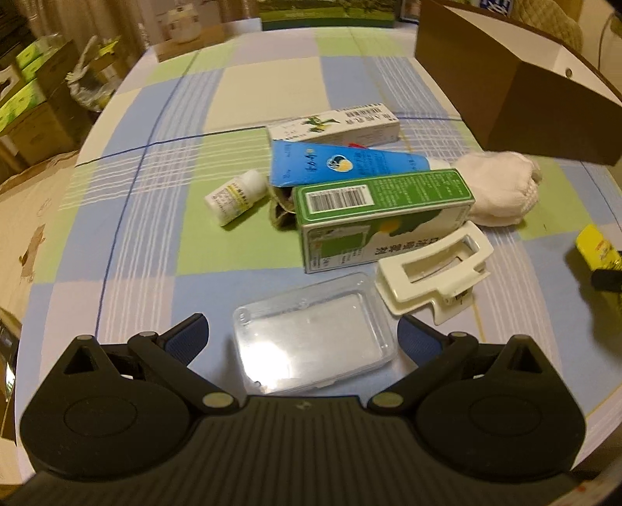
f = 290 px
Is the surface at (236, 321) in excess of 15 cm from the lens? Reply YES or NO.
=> YES
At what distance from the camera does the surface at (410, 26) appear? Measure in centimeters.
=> 47.2 cm
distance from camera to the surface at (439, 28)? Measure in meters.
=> 0.275 m
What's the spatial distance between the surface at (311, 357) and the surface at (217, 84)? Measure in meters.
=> 0.370 m
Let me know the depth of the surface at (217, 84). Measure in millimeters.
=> 351 mm
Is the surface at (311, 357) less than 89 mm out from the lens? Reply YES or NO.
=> NO
